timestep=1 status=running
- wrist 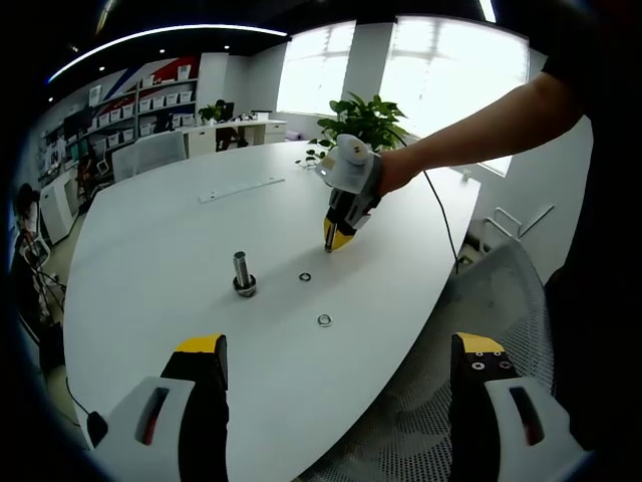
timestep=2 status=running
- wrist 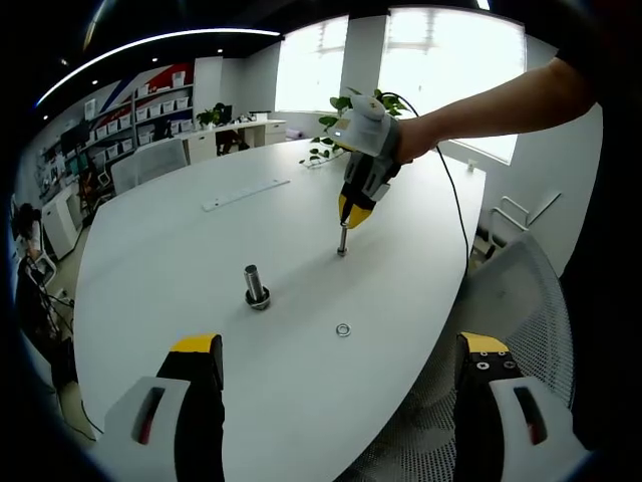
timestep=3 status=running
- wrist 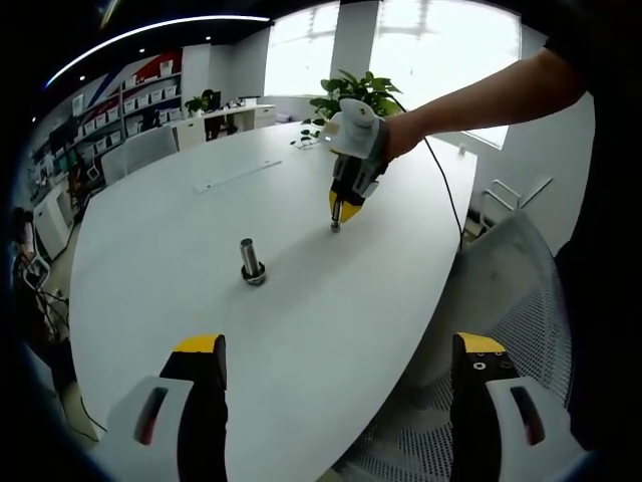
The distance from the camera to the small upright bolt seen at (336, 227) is three hundred eighty millimetres.
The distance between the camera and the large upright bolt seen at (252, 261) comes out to two hundred fifty-six millimetres.
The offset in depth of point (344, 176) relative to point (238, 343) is one hundred twenty-five millimetres.
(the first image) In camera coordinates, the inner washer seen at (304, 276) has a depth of three hundred thirty-five millimetres.
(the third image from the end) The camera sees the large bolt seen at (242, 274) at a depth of two hundred sixty-four millimetres.
